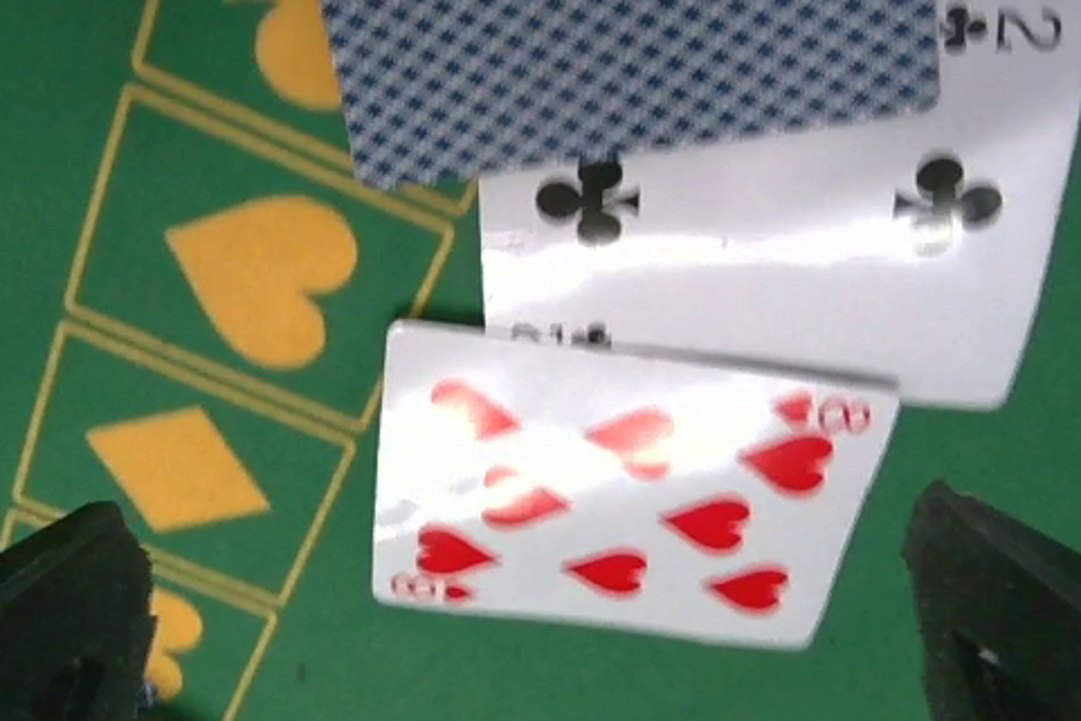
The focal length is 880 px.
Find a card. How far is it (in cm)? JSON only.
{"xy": [578, 488], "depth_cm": 15.5}
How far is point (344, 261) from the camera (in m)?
0.14
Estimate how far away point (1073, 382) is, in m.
0.14
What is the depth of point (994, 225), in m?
0.13
